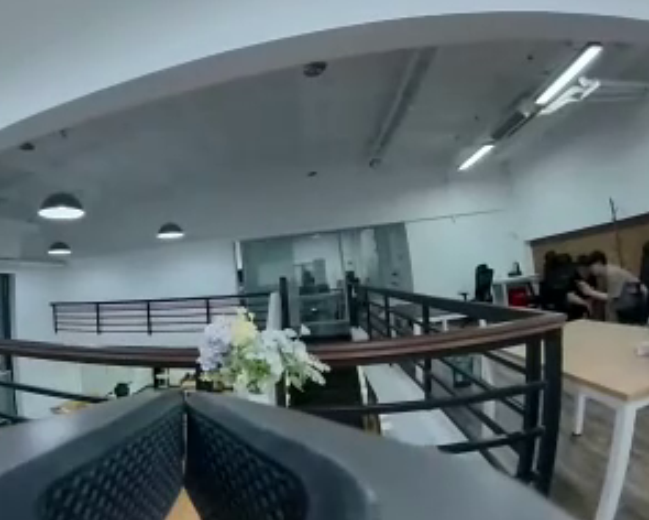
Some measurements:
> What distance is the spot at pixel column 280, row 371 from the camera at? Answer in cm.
72.6 cm
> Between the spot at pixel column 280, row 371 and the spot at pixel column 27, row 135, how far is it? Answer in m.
1.806 m
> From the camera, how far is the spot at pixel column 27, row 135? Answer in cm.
122.3 cm
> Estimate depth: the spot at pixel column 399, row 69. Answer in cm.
399.9 cm
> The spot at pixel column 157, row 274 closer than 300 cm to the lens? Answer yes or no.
No
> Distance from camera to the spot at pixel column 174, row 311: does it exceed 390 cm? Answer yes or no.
Yes
